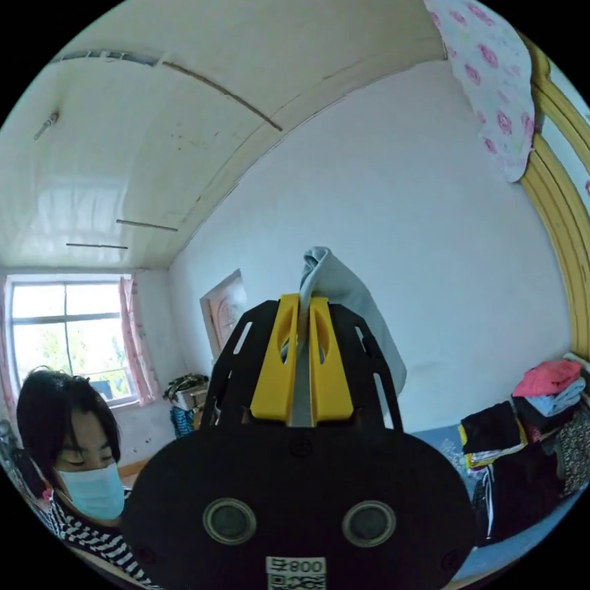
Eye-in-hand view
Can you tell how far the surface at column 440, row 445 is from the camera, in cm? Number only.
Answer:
84.5
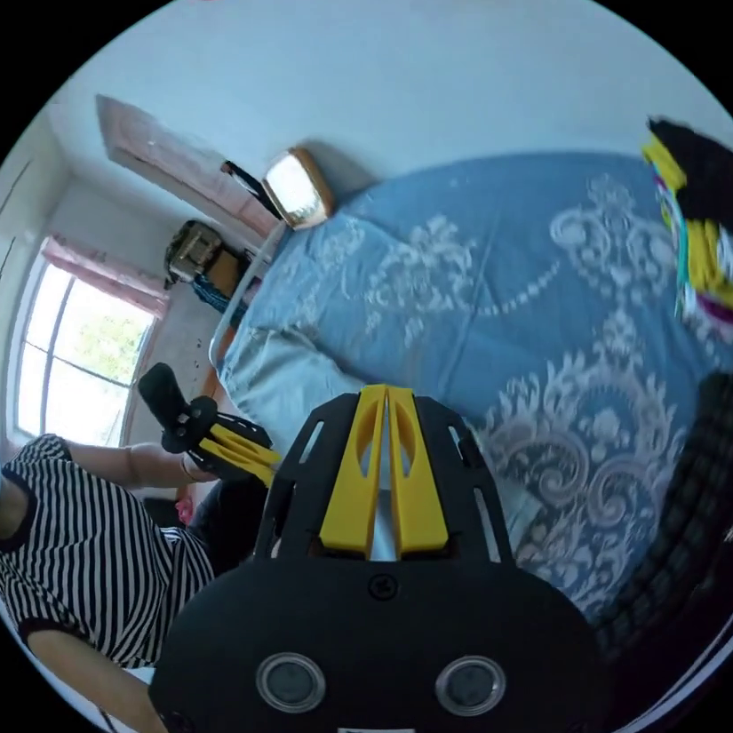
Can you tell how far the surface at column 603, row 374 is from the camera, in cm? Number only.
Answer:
23.3
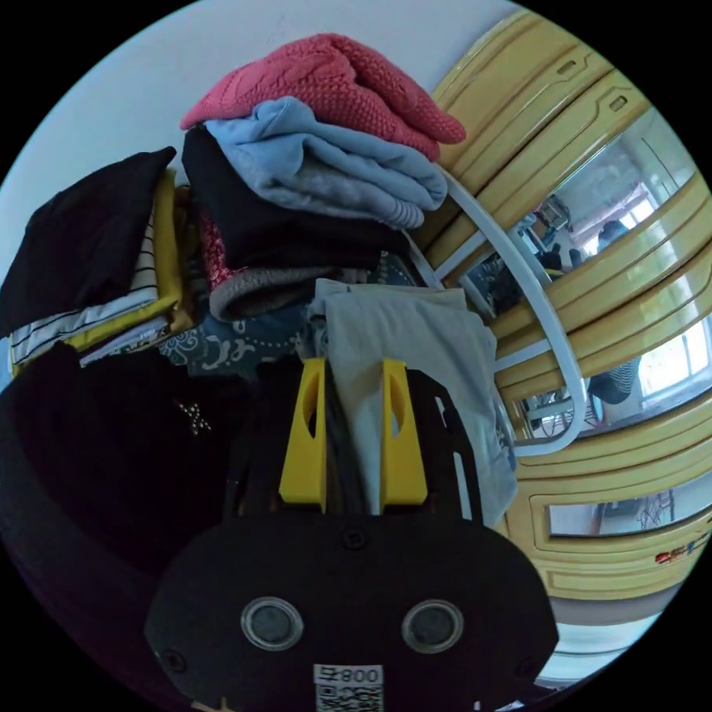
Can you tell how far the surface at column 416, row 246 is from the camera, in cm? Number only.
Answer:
54.1
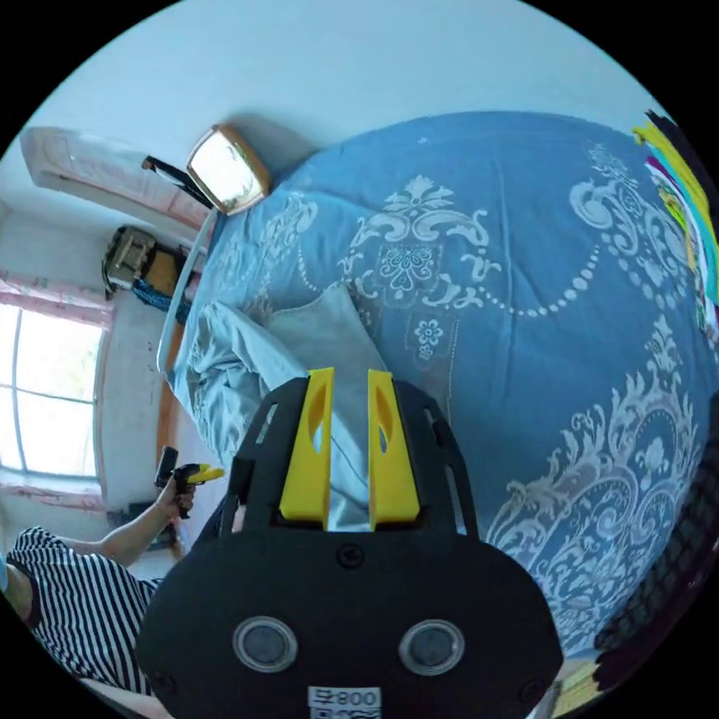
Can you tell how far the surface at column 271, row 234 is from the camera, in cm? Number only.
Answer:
65.8
